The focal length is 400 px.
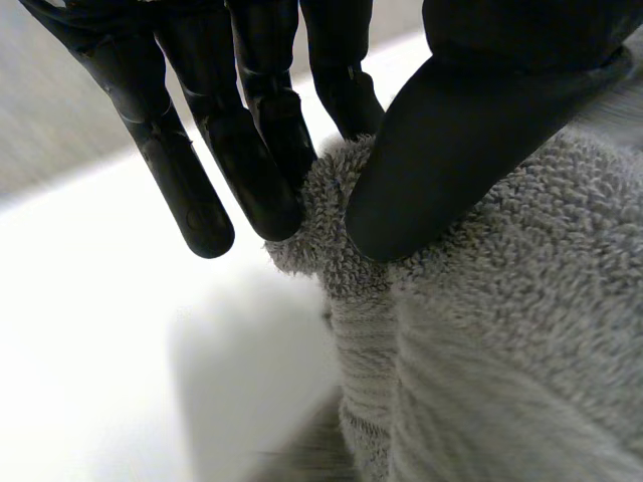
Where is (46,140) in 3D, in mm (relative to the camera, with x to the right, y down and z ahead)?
(-368, -139, 521)

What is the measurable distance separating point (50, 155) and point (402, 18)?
1.997ft

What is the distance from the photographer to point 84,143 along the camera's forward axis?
0.543 metres

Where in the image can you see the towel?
(332, 236)

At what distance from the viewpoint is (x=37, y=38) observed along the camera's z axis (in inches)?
18.69

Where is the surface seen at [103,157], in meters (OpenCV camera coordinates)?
(-0.312, -0.125, 0.560)

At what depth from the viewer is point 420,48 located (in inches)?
24.12

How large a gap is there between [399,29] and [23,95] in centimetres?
59.2

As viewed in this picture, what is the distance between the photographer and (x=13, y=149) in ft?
1.666

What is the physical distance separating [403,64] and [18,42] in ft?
1.603

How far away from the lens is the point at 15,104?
19.30 inches

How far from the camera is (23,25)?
1.522ft

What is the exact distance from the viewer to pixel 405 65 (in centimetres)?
55.7

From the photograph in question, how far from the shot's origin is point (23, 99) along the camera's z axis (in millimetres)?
492
